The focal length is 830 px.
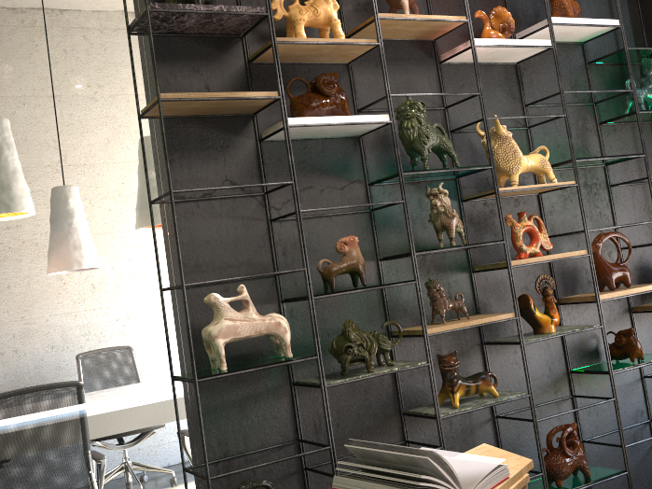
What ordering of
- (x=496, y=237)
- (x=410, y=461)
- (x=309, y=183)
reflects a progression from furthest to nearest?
(x=496, y=237)
(x=309, y=183)
(x=410, y=461)

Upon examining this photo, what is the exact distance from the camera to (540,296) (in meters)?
4.05

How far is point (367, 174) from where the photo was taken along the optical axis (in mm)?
3648

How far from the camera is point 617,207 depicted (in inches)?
172

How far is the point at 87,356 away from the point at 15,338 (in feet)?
0.86

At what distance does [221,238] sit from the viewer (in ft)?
10.8

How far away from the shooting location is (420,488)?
262 cm

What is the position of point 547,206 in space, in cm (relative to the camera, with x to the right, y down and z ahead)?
(111, -19, 414)

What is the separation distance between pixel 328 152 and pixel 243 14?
0.73m

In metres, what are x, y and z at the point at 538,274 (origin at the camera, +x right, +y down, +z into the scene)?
(1.05, 0.15, 4.06)

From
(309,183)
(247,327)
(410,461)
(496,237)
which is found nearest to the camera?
(410,461)

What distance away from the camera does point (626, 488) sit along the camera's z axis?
418 centimetres

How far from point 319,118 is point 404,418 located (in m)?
1.34

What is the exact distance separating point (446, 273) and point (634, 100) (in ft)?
4.51

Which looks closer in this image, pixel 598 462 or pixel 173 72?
pixel 173 72

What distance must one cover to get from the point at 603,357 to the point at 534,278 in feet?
1.91

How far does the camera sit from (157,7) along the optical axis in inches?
118

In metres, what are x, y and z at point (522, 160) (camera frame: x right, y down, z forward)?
(0.91, -0.39, 3.79)

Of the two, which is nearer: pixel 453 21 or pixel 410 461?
pixel 410 461

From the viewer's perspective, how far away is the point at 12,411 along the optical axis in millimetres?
2935

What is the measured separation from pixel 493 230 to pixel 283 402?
4.44ft

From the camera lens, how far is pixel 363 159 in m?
3.64
